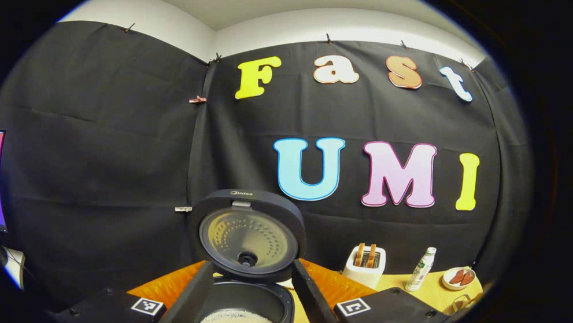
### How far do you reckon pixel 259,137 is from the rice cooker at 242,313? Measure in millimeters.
The distance is about 852 millimeters.

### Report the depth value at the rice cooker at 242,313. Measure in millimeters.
Approximately 296 millimeters.

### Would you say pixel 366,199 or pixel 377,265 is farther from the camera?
Farther: pixel 366,199

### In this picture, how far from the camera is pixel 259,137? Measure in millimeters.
About 934 millimeters from the camera.

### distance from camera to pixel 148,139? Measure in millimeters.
723 millimeters from the camera.

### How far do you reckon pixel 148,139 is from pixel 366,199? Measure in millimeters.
approx 1075 millimeters

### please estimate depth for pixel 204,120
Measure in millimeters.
Approximately 1043 millimeters.

